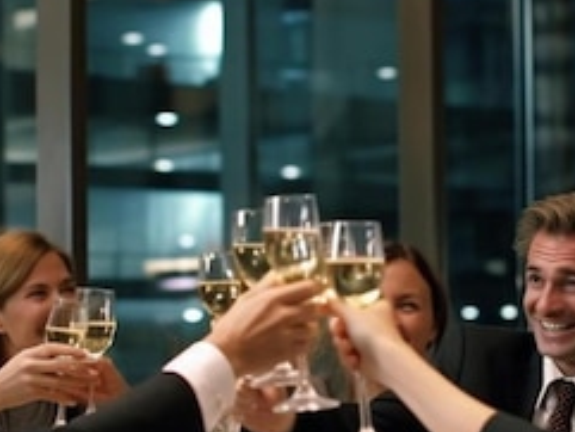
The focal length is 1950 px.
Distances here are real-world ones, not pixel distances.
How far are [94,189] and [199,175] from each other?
415 millimetres

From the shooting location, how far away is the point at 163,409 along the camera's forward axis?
262cm

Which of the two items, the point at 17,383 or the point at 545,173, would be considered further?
the point at 545,173

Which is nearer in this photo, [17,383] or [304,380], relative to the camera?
[304,380]

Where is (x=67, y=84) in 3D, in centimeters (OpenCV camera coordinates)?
(-61, -36, 542)

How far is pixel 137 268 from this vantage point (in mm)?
6188

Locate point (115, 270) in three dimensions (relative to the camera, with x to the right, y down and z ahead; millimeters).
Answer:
(-540, 173, 6135)

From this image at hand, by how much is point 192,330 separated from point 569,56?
68.0 inches

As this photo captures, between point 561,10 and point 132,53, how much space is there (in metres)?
1.61

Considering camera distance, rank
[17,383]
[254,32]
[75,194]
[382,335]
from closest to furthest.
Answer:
[382,335] < [17,383] < [75,194] < [254,32]

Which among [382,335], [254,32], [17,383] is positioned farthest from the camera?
[254,32]

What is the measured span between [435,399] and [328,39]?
439 cm

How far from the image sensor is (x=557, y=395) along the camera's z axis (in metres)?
3.84

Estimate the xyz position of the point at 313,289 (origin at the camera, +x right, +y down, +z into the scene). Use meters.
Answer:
(0.04, 0.10, 2.69)

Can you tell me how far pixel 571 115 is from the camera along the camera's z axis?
22.7 ft

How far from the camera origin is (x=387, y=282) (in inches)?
197

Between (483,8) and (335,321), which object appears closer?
(335,321)

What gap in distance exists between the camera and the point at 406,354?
8.15ft

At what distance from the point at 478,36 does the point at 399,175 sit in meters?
0.72

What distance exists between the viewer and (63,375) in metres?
3.41

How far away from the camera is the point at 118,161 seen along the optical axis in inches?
246

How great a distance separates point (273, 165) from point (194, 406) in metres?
3.96

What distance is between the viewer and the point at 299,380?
2749 millimetres
